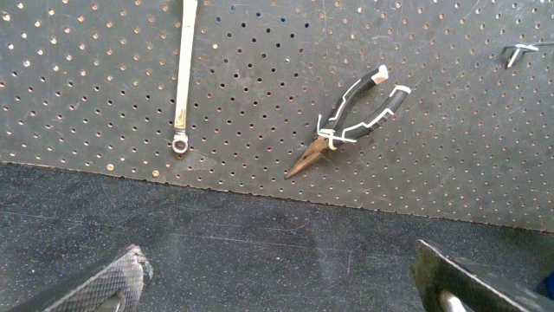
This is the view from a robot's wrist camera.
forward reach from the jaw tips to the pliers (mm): 230
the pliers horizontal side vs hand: right
